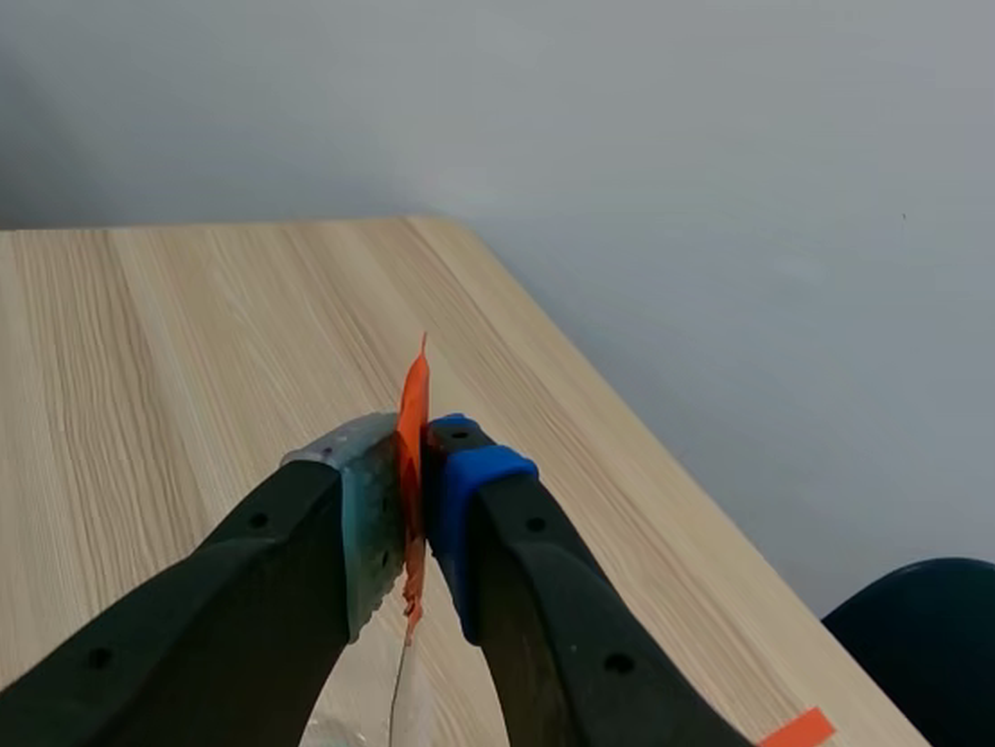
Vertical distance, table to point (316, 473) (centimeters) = 32.6
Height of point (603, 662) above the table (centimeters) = 34.7
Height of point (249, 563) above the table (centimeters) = 33.4
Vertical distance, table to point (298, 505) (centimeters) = 32.9
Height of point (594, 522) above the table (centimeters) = 0.0
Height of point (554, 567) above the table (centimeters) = 34.2
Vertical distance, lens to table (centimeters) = 40.3
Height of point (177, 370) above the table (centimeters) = 0.0
